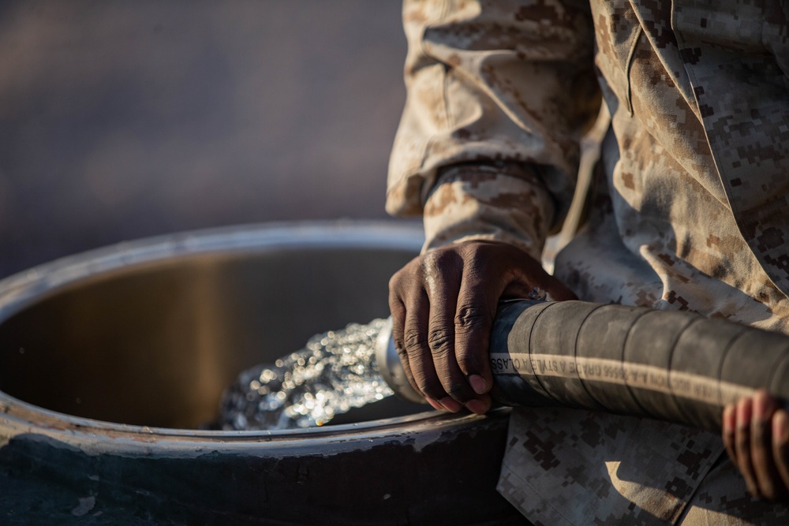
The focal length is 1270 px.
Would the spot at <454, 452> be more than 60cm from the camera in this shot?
yes
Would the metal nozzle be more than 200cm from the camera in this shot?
no
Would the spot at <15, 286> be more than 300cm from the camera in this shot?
no
